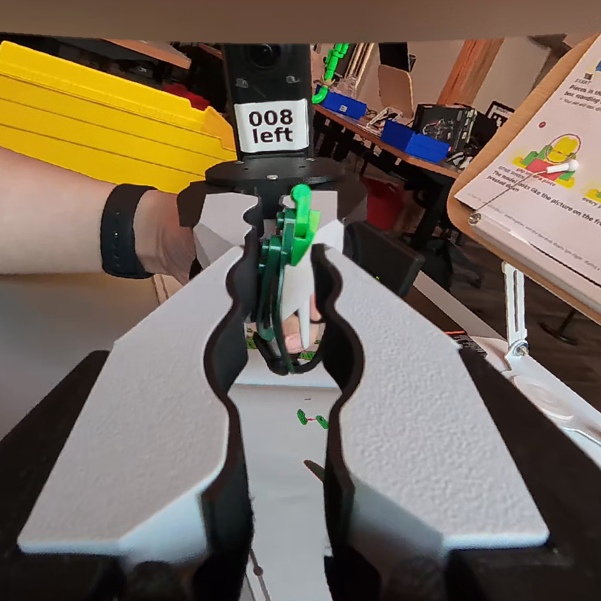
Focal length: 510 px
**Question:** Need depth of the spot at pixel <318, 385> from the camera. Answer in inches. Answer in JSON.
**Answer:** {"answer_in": 15.3}

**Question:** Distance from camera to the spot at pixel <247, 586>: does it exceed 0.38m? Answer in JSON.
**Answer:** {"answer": false}

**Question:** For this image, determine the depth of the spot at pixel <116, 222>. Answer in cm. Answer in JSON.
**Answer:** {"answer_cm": 33.9}

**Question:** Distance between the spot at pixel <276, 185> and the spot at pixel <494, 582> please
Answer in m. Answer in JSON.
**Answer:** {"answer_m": 0.213}

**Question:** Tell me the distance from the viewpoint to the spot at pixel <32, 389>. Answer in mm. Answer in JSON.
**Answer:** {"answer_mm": 287}

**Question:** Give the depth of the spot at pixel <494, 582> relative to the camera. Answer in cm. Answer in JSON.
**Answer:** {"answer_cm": 6.0}

